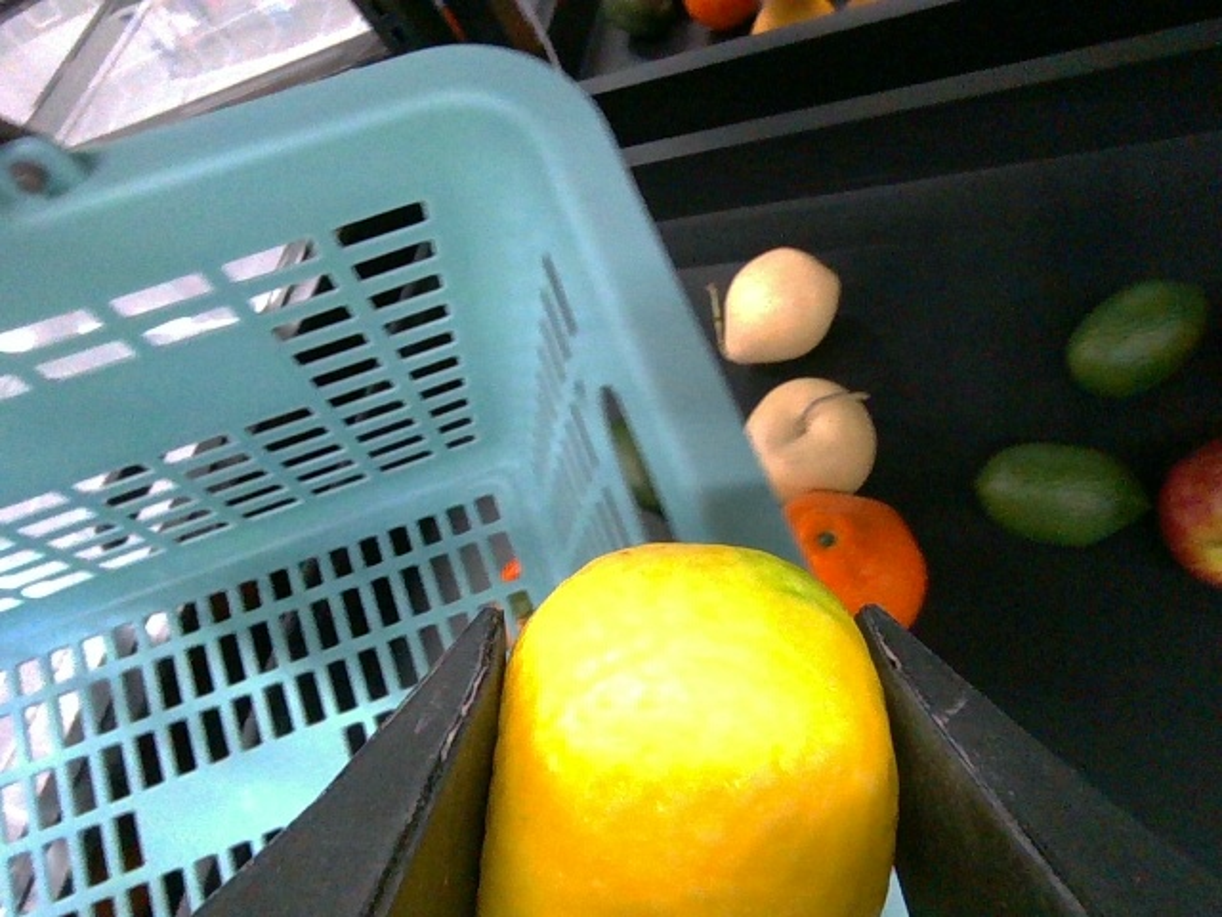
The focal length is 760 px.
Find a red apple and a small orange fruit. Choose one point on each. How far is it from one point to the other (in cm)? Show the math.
Red apple: pixel (1194, 507), depth ~ 37.1 cm
Small orange fruit: pixel (856, 554), depth ~ 40.5 cm
Offset in the image plane ~ 15.9 cm
Depth offset = 40.5 - 37.1 = 3.4 cm
Straight-line distance = sqrt(offset in the image plane**2 + depth offset**2) = sqrt(15.9**2 + 3.4**2) = 16.3 cm
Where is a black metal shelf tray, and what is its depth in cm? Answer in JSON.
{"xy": [1070, 230], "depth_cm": 53.0}
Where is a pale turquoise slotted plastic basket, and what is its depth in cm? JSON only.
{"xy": [287, 383], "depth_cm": 24.9}
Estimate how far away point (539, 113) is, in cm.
17.9
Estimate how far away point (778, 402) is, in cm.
49.1
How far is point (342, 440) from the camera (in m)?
0.294
